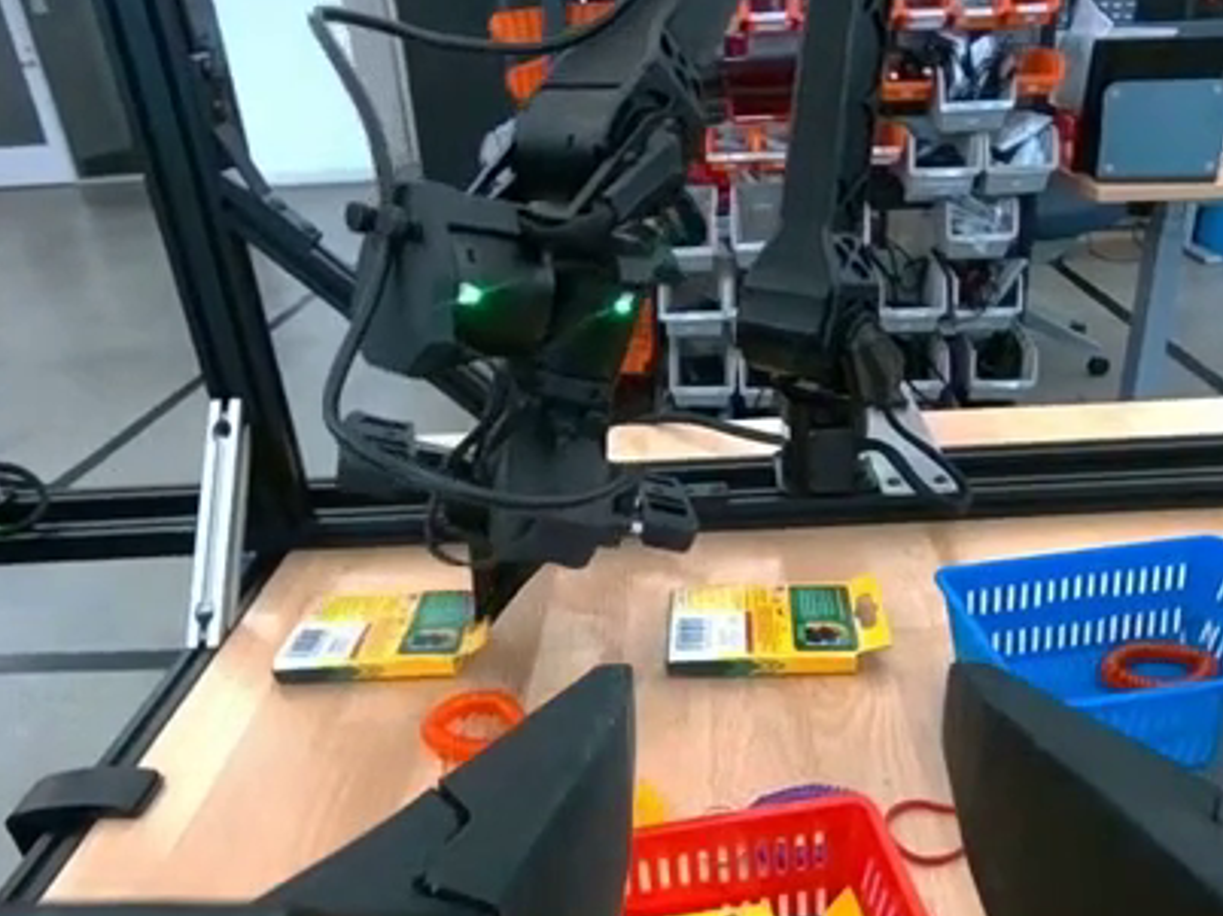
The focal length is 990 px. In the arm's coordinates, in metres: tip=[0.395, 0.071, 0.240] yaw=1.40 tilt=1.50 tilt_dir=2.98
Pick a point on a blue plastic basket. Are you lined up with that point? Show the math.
Blue plastic basket: at (1041, 610)
Where the gripper would land, going straight down: below the image
Offset right in the image: about 0.149 m
Offset up in the image: about 0.344 m
Image right, in the arm's axes = (cos(yaw), sin(yaw)) = (cos(1.40), sin(1.40)) = (0.170, 0.985)
Image up, in the arm's axes = (-sin(yaw), cos(yaw)) = (-0.985, 0.170)
Move = offset right * image right + offset up * image up = 0.149 * (0.170, 0.985) + 0.344 * (-0.985, 0.170) = (-0.314, 0.205) m
Goal = tip + move = (0.395, 0.071) + (-0.314, 0.205) = (0.081, 0.276) m
Length of the move = sqrt((-0.314)^2 + 0.205^2) = 0.375 m
Lined up (within 0.02 m)? 0.375 >= 0.02, so no
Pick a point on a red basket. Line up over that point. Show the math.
Red basket: at (798, 850)
Where the gripper would land, going straight down: below the image
Offset right in the image: about 0.011 m
Offset up in the image: about 0.183 m
Image right, in the arm's axes = (cos(yaw), sin(yaw)) = (cos(1.40), sin(1.40)) = (0.170, 0.985)
Image up, in the arm's axes = (-sin(yaw), cos(yaw)) = (-0.985, 0.170)
Move = offset right * image right + offset up * image up = 0.011 * (0.170, 0.985) + 0.183 * (-0.985, 0.170) = (-0.178, 0.042) m
Goal = tip + move = (0.395, 0.071) + (-0.178, 0.042) = (0.217, 0.113) m
Length of the move = sqrt((-0.178)^2 + 0.042^2) = 0.183 m
Lined up before moving (within 0.02 m)? 0.183 >= 0.02, so no
